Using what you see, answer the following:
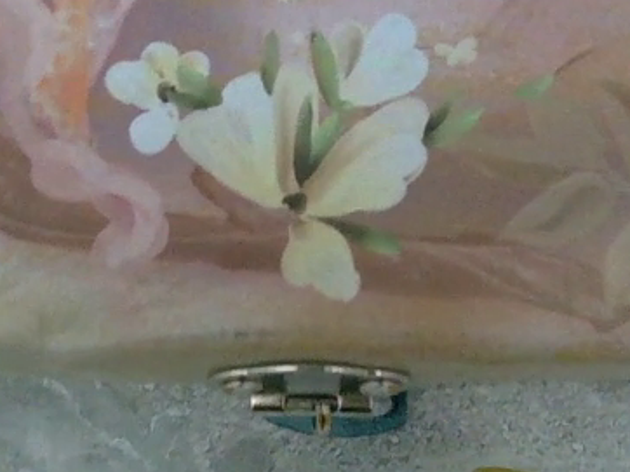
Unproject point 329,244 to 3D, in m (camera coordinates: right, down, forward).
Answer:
(0.002, 0.001, 0.072)

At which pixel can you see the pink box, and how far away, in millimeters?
(319,94), 76 millimeters

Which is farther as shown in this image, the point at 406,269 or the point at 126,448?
the point at 126,448

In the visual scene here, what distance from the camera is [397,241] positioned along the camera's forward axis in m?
0.072

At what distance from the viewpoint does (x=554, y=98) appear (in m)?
0.074

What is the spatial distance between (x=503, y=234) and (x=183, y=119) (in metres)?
0.037

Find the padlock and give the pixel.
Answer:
(345, 420)

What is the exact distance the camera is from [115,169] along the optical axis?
75mm

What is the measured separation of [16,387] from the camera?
155 mm

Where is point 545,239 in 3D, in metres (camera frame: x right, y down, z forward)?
(0.024, 0.000, 0.071)

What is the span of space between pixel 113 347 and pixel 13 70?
34mm

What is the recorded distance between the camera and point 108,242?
0.073 meters

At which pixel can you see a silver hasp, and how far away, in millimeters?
(310, 384), 75 millimeters

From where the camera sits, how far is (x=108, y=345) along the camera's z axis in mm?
71

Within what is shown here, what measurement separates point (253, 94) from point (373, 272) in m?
0.024

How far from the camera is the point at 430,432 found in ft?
0.485

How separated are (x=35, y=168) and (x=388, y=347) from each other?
0.141 feet

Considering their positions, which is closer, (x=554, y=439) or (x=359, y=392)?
(x=359, y=392)

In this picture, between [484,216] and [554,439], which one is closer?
[484,216]

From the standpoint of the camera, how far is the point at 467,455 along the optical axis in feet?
0.480
